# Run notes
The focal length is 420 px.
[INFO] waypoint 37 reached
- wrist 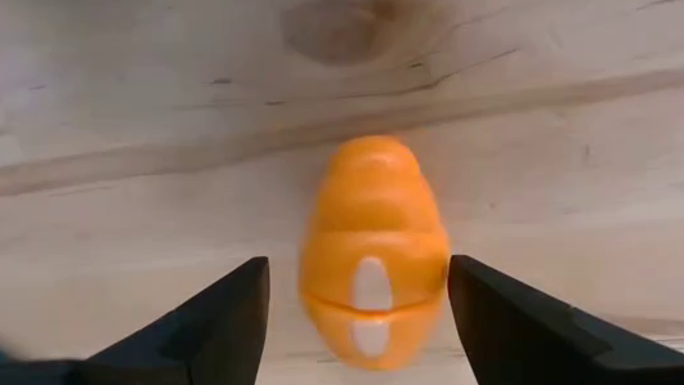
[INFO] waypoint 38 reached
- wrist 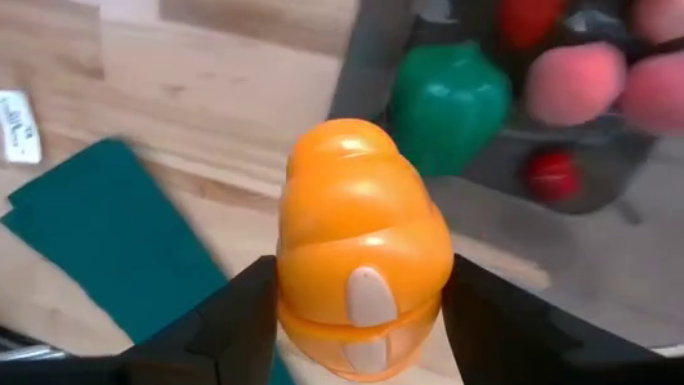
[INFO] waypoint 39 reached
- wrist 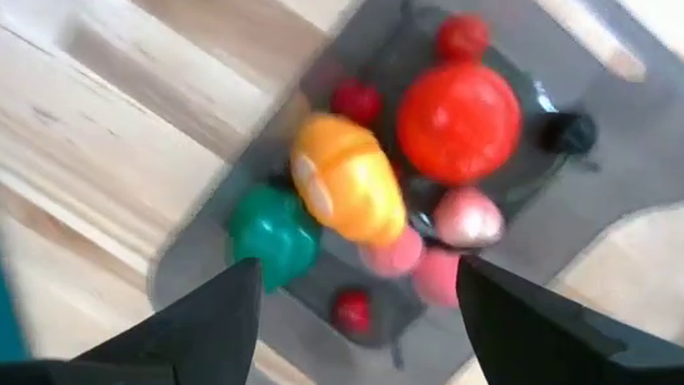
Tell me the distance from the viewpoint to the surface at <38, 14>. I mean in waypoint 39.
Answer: It's roughly 0.224 meters from the lens.
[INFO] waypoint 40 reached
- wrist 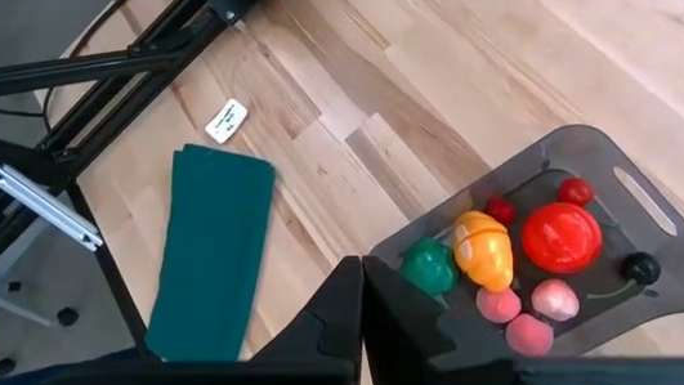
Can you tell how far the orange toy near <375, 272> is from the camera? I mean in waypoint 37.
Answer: 0.105 meters.
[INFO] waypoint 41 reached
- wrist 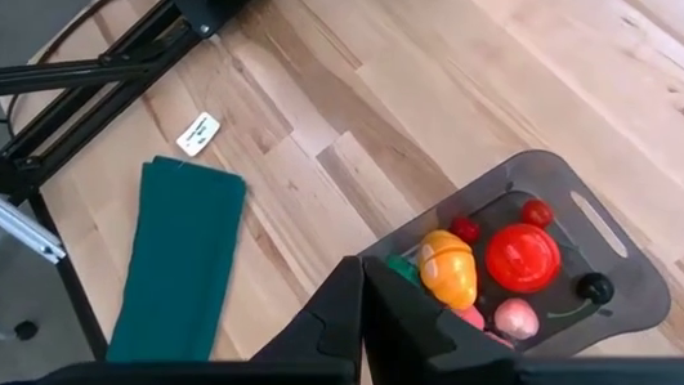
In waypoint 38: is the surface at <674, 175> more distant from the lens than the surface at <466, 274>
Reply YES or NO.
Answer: YES
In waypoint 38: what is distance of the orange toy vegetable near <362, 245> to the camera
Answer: That's 0.086 meters.
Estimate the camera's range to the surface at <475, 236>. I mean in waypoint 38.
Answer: I'd say 0.230 meters.
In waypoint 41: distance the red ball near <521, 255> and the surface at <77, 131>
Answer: Somewhere around 0.522 meters.
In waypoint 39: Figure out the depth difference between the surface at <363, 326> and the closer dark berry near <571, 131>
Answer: I'd say 0.032 meters.
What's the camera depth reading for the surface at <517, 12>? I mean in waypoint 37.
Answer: That's 0.105 meters.
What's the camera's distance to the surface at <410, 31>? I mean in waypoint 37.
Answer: Estimated at 0.108 meters.
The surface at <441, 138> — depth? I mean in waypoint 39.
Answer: Estimated at 0.188 meters.
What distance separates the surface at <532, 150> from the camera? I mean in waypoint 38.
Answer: 0.203 meters.
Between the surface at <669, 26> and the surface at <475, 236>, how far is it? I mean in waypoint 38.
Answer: Around 0.121 meters, point to point.
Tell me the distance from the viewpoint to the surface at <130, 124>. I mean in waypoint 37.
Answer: That's 0.123 meters.
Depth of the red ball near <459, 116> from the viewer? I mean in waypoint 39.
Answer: Its depth is about 0.184 meters.
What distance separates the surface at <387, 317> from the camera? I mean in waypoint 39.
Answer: 0.246 meters from the camera.
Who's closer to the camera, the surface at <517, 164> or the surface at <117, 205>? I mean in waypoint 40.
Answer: The surface at <517, 164> is closer.
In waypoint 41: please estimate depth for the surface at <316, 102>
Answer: I'd say 0.454 meters.
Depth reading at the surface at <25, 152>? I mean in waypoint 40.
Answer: 0.491 meters.
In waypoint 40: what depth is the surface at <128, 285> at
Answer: Roughly 0.491 meters from the viewpoint.
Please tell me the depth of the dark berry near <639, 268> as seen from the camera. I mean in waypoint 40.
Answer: That's 0.319 meters.
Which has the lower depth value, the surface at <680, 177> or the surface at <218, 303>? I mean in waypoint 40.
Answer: It's the surface at <680, 177>.
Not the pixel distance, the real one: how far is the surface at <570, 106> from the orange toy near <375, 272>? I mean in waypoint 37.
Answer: Around 0.067 meters.
